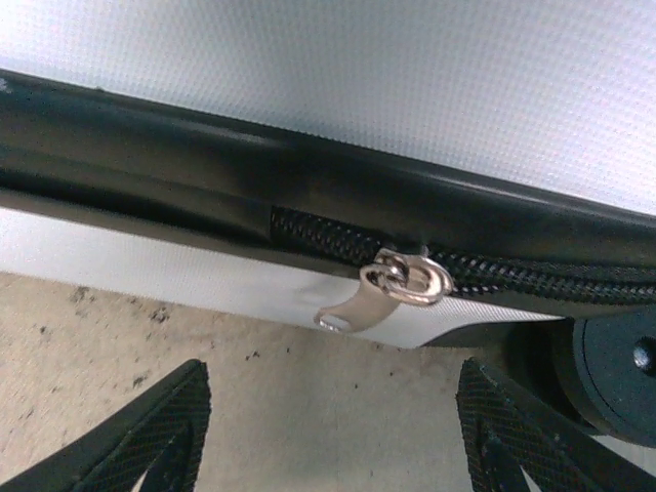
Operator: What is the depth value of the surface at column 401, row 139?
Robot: about 6.2 cm
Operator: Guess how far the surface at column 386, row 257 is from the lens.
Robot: about 7.6 cm
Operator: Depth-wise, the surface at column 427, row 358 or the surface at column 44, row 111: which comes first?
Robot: the surface at column 44, row 111
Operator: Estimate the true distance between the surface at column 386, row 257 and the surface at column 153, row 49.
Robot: about 5.1 cm
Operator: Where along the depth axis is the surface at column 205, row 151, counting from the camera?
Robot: about 6.2 cm
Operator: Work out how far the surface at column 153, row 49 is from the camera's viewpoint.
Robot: about 5.5 cm
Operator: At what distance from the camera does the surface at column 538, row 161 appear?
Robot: about 6.2 cm
